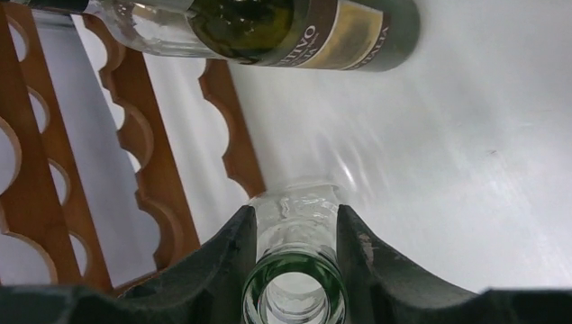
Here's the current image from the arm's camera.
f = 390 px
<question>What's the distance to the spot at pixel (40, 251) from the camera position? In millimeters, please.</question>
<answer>About 291 millimeters</answer>
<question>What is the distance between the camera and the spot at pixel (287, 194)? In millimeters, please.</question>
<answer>About 436 millimeters</answer>
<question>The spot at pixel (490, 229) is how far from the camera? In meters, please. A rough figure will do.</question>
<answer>About 0.32 meters</answer>
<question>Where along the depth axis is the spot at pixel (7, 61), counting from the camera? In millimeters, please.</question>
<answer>About 299 millimeters</answer>
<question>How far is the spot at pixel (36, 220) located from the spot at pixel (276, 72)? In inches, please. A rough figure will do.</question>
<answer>About 11 inches</answer>
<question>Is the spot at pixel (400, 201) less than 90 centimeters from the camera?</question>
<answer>Yes</answer>
